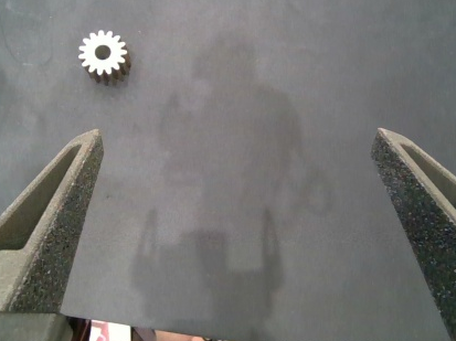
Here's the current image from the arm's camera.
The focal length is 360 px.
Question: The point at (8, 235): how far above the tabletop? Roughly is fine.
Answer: 242 mm

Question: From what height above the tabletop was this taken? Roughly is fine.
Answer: 329 mm

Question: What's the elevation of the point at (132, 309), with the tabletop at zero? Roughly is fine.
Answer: 0 mm

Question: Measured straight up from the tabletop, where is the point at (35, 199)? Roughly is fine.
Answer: 233 mm

